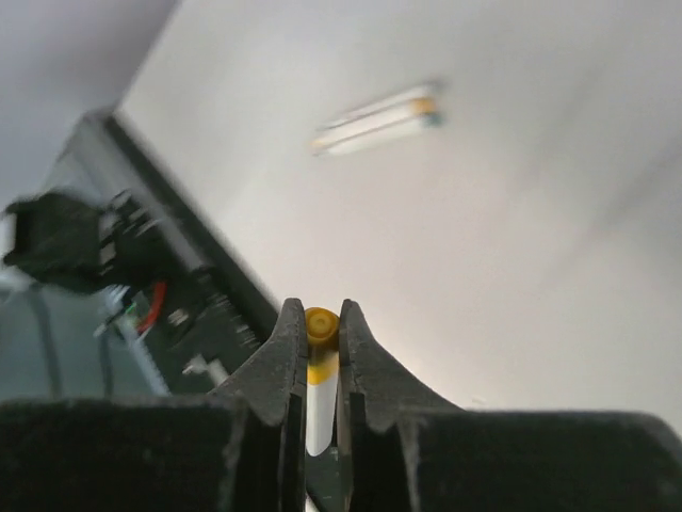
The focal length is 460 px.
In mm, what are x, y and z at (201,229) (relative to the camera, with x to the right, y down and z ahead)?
(-151, -28, 495)

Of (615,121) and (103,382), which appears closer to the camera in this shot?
(615,121)

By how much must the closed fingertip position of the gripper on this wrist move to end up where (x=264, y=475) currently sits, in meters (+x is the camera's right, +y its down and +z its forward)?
(-0.002, 0.003, -0.108)

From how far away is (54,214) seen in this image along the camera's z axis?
39.9cm

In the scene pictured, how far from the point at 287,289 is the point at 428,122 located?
190mm

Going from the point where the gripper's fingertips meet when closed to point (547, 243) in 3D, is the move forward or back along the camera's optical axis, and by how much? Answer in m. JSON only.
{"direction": "forward", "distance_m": 0.162}

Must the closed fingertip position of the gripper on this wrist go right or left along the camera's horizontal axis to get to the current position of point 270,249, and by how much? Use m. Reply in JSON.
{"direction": "left", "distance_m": 0.063}

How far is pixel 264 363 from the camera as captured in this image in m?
0.09

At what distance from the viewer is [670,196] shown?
0.914 feet

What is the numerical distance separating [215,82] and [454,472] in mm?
557

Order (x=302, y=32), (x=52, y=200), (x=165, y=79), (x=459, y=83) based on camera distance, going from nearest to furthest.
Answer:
(x=459, y=83)
(x=52, y=200)
(x=302, y=32)
(x=165, y=79)

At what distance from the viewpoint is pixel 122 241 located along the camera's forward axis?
475 millimetres

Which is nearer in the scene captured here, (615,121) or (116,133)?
(615,121)

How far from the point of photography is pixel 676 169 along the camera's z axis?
0.28 metres

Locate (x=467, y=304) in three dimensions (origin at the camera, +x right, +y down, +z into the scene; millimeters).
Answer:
(91, 35, 333)

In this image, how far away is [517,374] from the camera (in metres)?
0.31

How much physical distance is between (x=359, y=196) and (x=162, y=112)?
0.32 m

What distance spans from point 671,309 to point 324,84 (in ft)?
1.09

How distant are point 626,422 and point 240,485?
0.03 metres

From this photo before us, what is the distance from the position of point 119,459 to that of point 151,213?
1.791 feet

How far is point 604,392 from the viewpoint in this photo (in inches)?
11.00

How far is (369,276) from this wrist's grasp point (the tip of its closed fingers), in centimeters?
23.1

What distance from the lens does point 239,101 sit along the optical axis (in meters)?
0.50

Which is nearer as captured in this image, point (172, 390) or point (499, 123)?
point (499, 123)

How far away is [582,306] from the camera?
0.965 ft

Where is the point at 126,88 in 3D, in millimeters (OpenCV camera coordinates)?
(-316, -247, 666)

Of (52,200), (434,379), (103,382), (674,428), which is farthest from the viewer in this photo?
(103,382)
